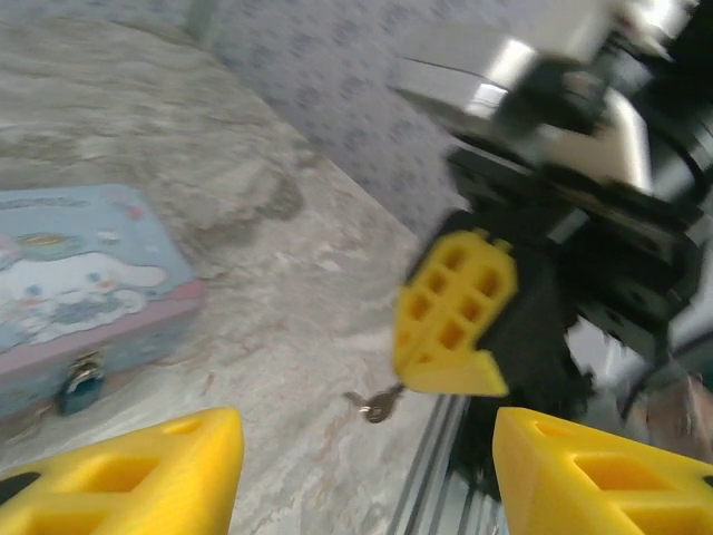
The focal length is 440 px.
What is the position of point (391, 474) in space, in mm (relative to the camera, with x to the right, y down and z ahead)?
(36, 198, 416)

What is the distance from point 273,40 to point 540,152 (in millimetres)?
770

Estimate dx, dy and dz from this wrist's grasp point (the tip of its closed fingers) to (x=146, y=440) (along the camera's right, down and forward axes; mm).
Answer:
(-38, -5, -18)

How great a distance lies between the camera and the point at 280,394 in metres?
0.404

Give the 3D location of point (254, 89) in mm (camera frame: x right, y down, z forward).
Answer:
(-189, -338, 827)

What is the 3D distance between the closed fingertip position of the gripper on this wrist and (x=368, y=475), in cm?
34.5

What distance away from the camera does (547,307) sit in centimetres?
14.3

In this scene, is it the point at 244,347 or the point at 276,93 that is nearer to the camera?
the point at 244,347

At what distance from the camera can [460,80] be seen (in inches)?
4.23

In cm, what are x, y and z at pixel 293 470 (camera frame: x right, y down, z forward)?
(-5.0, 16.9, 36.2)

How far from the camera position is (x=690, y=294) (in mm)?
135

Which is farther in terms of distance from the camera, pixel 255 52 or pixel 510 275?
pixel 255 52

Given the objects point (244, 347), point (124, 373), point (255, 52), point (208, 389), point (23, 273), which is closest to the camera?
point (23, 273)

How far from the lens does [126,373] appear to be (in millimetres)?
336

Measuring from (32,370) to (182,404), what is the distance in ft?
0.402

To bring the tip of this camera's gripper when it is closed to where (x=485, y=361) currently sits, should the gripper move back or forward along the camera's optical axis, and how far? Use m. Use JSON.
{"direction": "forward", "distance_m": 0.046}

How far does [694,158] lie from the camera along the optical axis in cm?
14.4

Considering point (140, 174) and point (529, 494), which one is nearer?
point (529, 494)

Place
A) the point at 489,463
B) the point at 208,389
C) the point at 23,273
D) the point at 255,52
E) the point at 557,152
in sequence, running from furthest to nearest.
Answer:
the point at 255,52 > the point at 489,463 > the point at 208,389 > the point at 23,273 > the point at 557,152

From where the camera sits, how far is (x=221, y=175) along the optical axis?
569 millimetres

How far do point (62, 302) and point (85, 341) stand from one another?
30 mm

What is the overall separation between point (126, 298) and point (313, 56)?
2.040 ft

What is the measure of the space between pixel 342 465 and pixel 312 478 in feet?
0.117

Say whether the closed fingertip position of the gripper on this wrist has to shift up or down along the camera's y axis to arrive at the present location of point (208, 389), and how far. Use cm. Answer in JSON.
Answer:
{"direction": "down", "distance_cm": 6.8}

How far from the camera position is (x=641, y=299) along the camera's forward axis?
0.140 metres

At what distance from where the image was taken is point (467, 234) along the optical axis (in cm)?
14.8

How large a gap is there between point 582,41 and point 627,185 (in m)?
0.054
